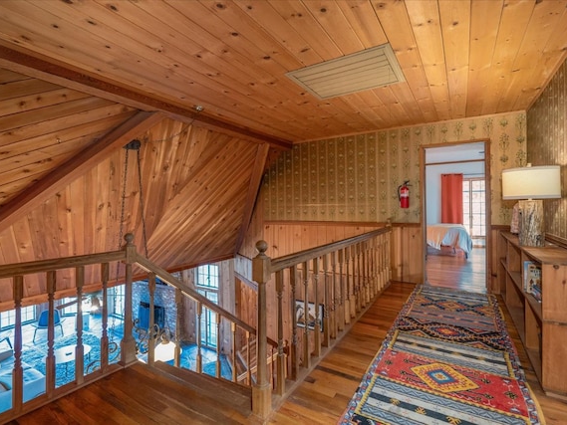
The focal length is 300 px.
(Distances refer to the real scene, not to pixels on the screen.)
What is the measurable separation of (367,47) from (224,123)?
210cm

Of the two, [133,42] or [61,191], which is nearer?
[133,42]

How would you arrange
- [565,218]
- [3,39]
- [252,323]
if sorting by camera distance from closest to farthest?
[3,39] → [565,218] → [252,323]

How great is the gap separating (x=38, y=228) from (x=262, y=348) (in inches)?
124

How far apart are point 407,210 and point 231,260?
3.91 metres

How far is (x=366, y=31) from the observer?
1.97 meters

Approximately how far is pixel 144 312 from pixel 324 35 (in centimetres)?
1038

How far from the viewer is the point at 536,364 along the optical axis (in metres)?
2.13

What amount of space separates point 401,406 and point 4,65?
3370 millimetres

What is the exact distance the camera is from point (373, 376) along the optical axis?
83.7 inches

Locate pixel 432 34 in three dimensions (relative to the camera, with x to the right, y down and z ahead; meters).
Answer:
(1.00, -1.19, 2.03)

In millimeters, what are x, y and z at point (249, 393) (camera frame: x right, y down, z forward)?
(-213, 1138, 1895)

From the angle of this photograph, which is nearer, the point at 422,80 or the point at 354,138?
the point at 422,80

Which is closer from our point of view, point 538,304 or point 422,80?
point 538,304

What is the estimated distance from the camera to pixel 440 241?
6.94 meters

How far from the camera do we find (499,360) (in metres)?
2.30

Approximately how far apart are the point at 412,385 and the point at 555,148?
2.40 meters

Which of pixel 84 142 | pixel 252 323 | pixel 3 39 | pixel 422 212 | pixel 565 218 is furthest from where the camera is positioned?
pixel 252 323

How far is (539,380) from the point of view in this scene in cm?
201

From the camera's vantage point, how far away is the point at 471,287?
4351 millimetres

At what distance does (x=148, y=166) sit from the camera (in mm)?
3606

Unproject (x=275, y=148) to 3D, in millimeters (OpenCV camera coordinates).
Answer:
(-140, -1105, 5245)

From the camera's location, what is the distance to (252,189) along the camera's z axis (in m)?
5.46
